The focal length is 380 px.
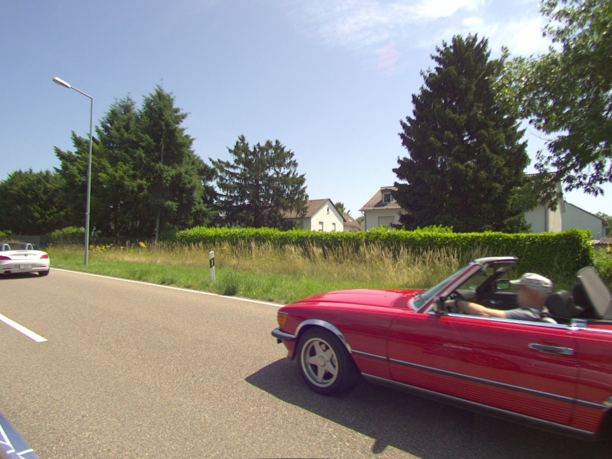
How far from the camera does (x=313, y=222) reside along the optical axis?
59.8 meters

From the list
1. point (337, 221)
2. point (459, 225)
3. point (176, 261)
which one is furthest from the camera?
point (337, 221)

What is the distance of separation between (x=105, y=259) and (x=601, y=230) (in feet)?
216

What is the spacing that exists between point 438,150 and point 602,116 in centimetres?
1477

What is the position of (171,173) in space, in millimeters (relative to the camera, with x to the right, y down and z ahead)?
(-11135, -4505, 31190)

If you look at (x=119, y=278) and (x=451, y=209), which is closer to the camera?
(x=119, y=278)

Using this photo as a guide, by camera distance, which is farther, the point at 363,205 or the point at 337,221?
the point at 337,221

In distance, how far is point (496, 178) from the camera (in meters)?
23.4

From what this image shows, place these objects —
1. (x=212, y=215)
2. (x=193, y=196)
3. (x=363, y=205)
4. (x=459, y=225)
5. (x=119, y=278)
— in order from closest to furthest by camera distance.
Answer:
1. (x=119, y=278)
2. (x=459, y=225)
3. (x=193, y=196)
4. (x=212, y=215)
5. (x=363, y=205)

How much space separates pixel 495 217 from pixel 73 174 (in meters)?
34.2

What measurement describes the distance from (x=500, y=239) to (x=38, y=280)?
676 inches

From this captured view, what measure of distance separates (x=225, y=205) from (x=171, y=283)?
1432 inches

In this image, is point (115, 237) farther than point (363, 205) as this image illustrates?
No

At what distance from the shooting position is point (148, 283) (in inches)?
454

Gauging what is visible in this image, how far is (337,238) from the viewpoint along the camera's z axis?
68.3ft

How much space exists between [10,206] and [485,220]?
58.1 meters

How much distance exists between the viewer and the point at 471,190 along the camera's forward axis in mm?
22586

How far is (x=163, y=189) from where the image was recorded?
112 feet

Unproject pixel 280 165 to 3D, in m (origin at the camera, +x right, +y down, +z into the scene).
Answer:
(-3.15, -7.76, 47.19)

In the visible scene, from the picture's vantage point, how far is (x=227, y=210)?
153 ft

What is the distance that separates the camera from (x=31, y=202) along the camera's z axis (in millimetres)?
49979

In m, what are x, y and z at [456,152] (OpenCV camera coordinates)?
(8.94, -4.44, 22.91)

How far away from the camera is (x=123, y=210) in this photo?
31819 millimetres
